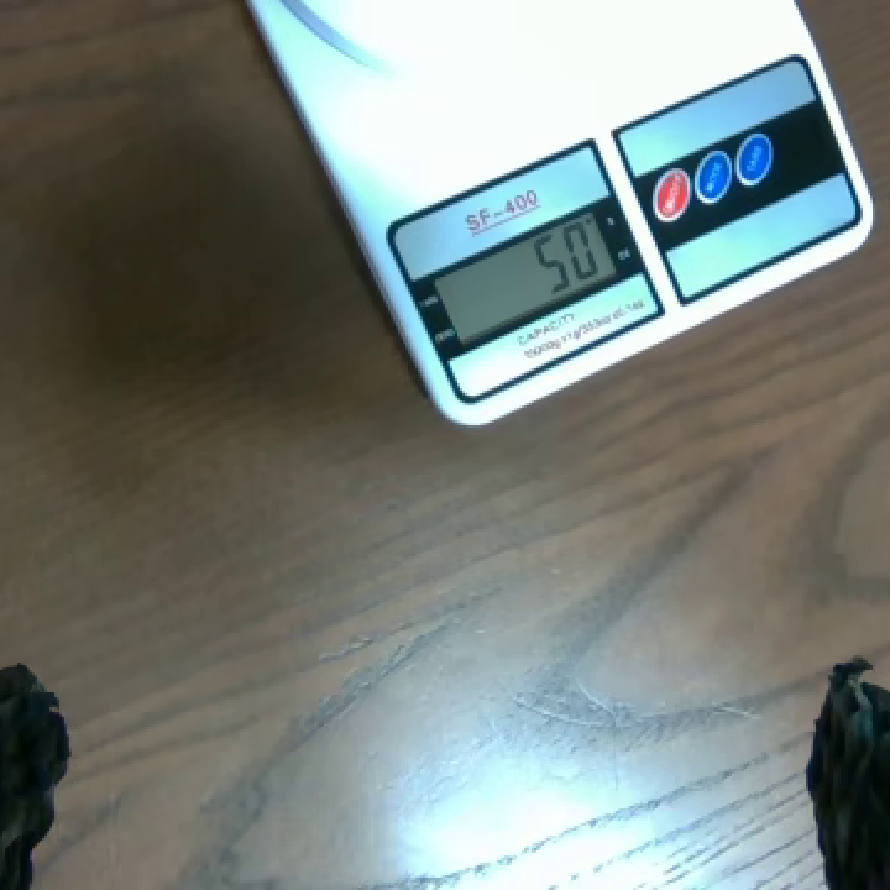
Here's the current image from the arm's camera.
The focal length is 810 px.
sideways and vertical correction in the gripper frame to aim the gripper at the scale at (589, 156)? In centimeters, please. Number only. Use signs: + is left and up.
(-4.2, 4.5)

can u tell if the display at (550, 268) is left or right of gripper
right

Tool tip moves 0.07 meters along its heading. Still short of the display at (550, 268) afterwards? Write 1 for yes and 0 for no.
1

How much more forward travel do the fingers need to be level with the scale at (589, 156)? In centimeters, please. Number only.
17.4

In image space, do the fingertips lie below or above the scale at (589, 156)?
below

